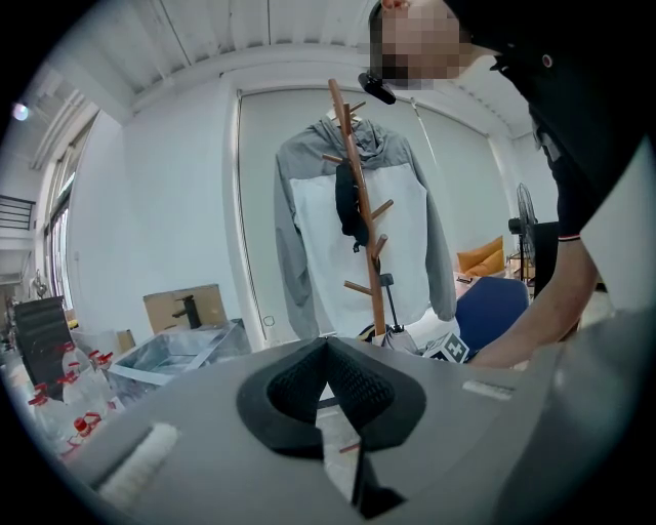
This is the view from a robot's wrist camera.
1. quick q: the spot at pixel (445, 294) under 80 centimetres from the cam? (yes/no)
yes
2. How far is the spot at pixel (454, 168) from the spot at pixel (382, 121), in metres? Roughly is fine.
~0.92 metres
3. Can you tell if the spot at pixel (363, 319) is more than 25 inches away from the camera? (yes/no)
no
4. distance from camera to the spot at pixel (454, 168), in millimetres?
~1229 millimetres
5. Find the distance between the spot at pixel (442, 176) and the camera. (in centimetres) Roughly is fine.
~119 centimetres
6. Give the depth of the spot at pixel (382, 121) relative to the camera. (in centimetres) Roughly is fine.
~107 centimetres
